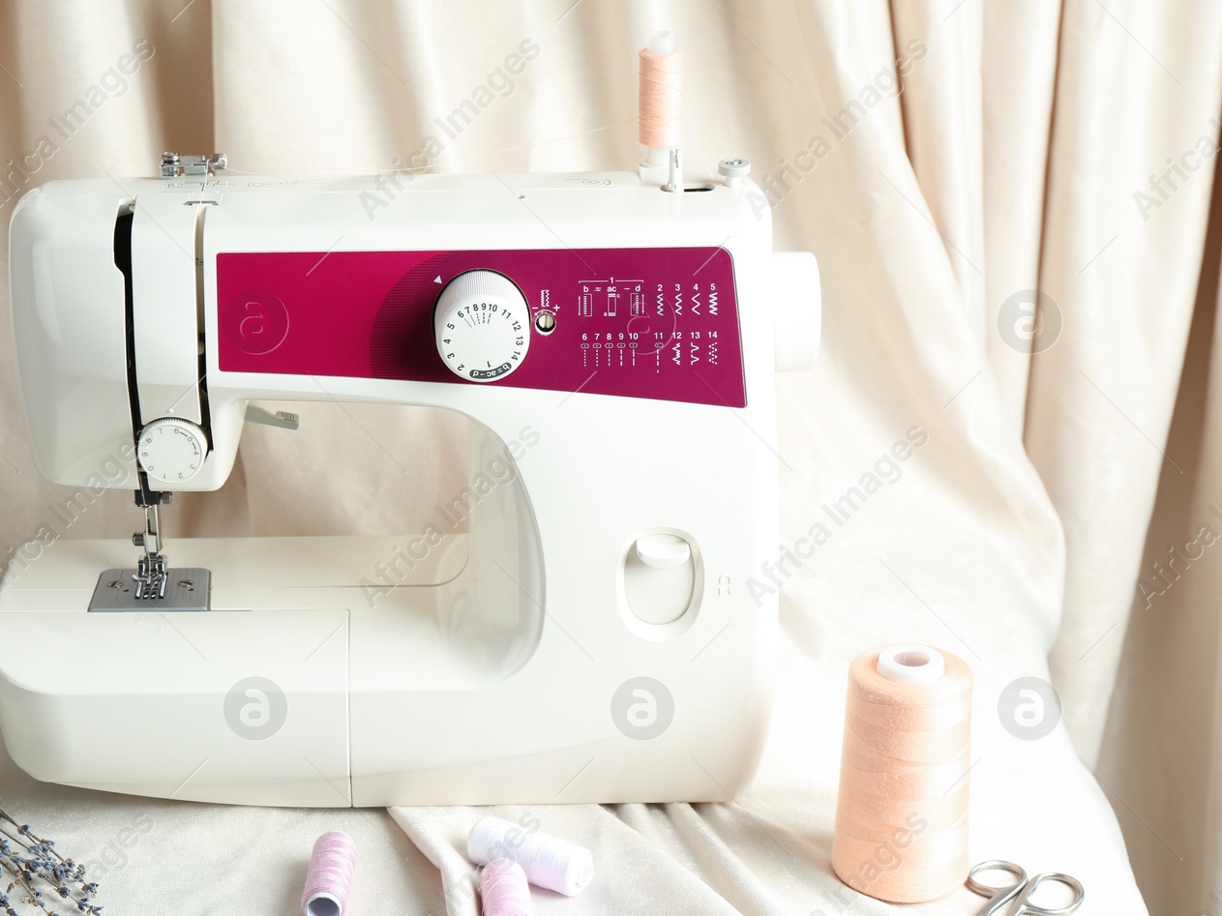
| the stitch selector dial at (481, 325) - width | 5 cm |
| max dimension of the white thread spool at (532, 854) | 6 cm |
